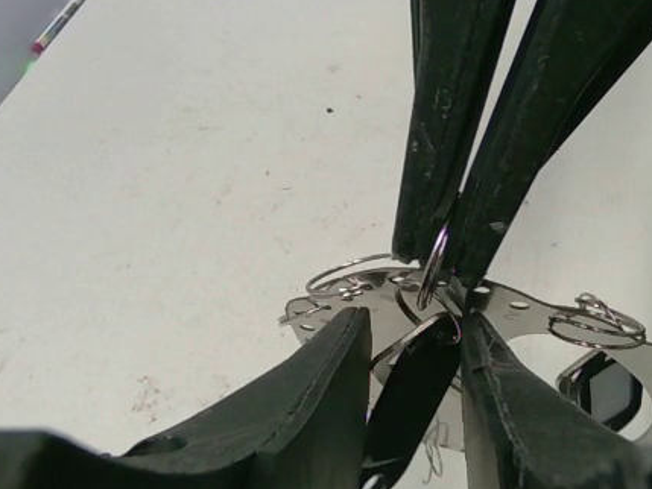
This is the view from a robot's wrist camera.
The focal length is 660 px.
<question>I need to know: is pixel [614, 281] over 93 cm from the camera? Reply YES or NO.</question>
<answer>NO.</answer>
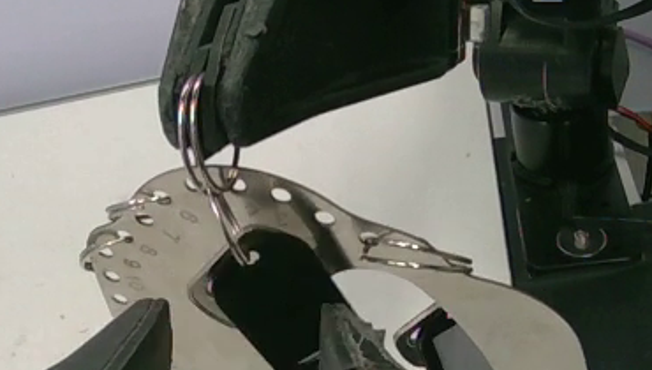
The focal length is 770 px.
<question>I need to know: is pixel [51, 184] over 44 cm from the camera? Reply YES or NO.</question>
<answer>YES.</answer>
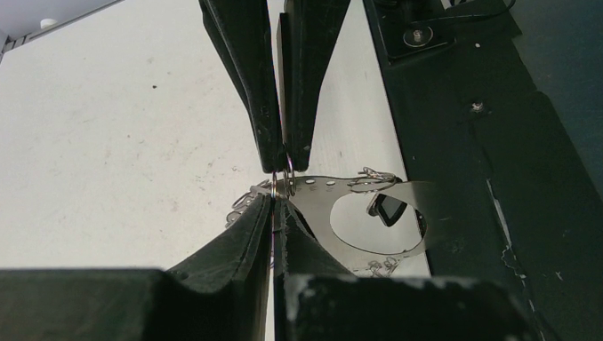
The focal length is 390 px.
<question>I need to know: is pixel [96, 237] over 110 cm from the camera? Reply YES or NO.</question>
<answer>NO.</answer>
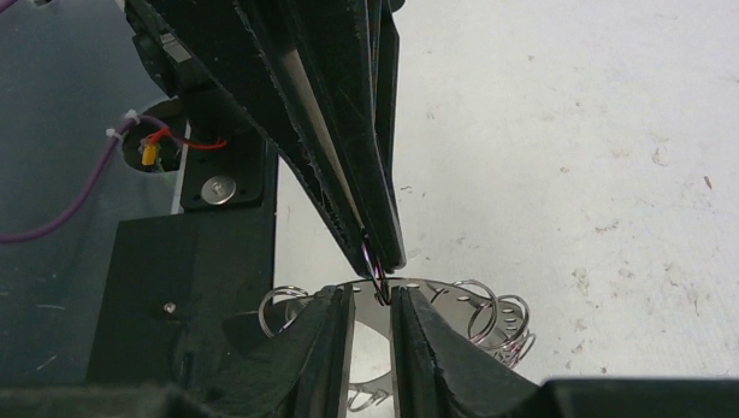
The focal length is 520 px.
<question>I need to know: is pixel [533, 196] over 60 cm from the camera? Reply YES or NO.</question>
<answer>NO.</answer>
